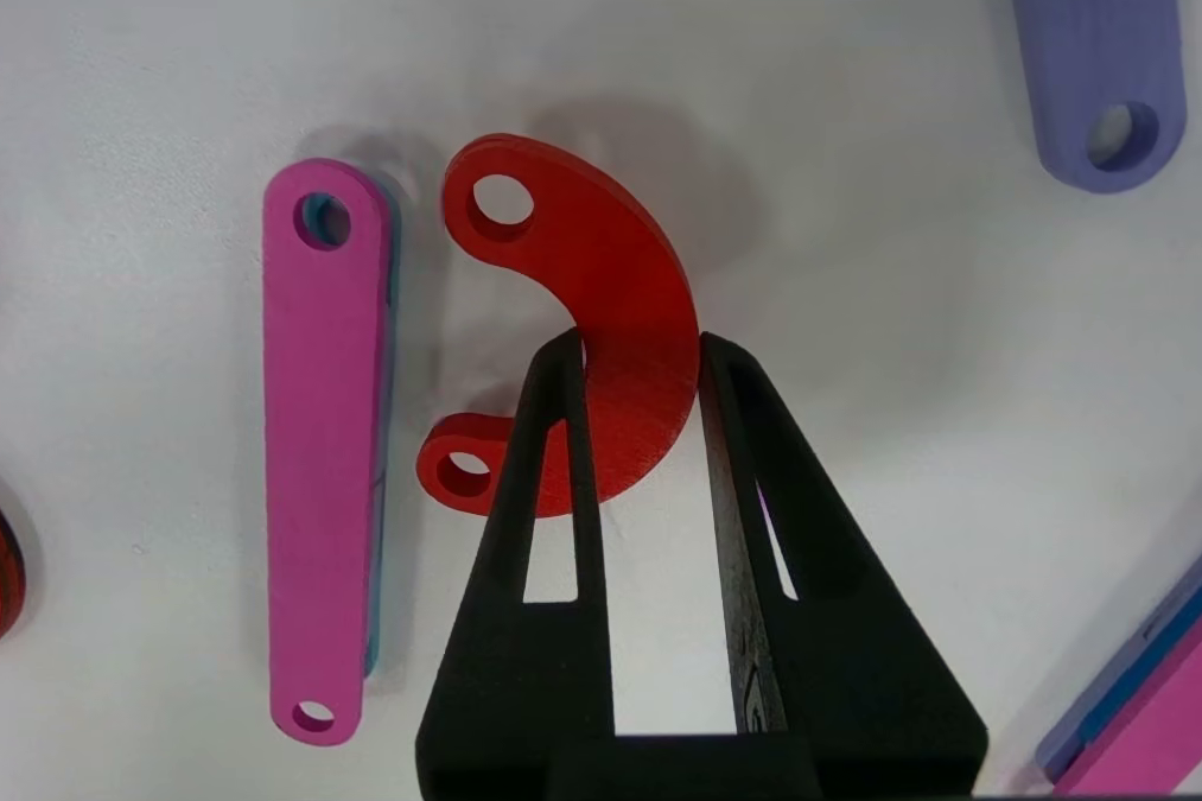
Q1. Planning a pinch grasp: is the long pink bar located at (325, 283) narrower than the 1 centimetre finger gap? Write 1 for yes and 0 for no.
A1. 0

